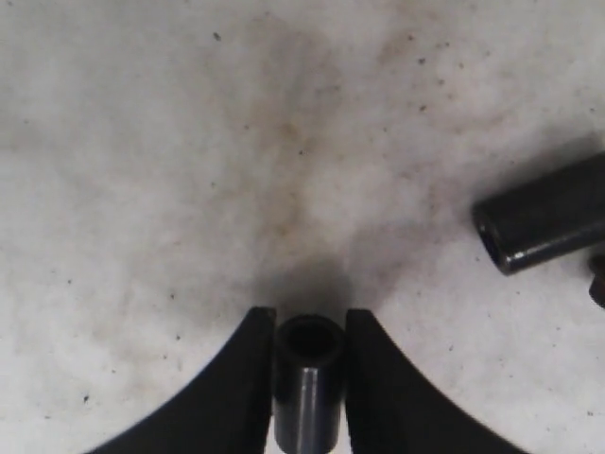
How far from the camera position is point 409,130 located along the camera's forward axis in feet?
0.346

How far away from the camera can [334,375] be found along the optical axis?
0.344ft

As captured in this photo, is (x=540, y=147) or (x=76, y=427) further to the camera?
(x=76, y=427)

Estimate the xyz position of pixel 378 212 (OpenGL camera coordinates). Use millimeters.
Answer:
(19, -1, -115)

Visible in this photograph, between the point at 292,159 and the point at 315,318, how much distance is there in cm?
3.9

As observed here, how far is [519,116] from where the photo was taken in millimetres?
105

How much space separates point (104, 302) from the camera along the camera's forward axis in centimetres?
12.1

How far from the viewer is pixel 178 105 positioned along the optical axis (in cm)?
9.9

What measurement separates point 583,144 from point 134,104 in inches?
3.99

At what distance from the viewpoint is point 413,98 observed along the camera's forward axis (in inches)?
4.01

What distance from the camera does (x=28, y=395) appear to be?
0.442 ft

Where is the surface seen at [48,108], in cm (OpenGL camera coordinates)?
(-5.3, 2.0, -9.8)

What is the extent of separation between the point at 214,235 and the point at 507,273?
7.0 cm

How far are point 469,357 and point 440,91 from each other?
82mm

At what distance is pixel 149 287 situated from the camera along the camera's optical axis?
0.120 m

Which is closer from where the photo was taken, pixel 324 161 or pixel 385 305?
pixel 324 161

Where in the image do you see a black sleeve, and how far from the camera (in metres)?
[309,379], 0.103 metres
